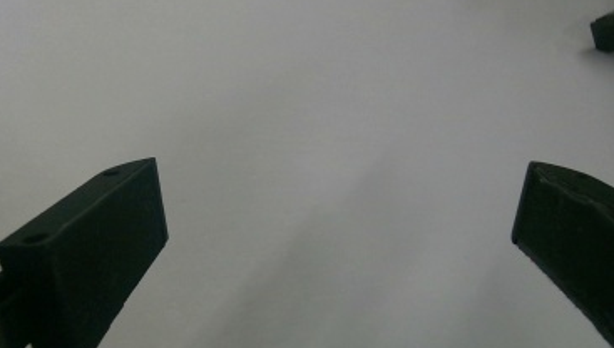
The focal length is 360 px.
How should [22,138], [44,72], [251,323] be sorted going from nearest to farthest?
1. [251,323]
2. [22,138]
3. [44,72]

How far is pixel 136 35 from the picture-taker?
22.3cm

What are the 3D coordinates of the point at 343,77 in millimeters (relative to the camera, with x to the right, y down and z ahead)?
(21, -55, 208)

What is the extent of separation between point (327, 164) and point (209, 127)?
0.210ft

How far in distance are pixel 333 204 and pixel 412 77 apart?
0.092 metres

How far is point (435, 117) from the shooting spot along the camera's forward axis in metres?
0.194

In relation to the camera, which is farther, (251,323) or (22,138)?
(22,138)

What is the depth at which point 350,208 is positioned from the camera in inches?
6.66

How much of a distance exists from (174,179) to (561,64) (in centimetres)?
23.1

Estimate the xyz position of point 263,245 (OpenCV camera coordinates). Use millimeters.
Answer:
(-19, 31, 160)

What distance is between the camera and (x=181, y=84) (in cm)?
20.4

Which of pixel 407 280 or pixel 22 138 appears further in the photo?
pixel 22 138

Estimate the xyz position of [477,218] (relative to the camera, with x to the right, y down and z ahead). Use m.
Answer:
(0.080, 0.021, 0.167)

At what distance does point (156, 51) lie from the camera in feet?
0.712

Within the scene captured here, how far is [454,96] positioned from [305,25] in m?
0.100

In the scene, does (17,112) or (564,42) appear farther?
(564,42)

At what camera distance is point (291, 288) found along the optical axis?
0.494ft

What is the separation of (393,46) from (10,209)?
216 mm

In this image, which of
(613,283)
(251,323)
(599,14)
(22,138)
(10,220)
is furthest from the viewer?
(599,14)

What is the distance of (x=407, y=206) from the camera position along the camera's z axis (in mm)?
170

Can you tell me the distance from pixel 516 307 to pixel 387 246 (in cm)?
5.8

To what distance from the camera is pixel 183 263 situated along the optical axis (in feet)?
0.510

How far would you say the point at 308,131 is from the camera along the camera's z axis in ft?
0.622
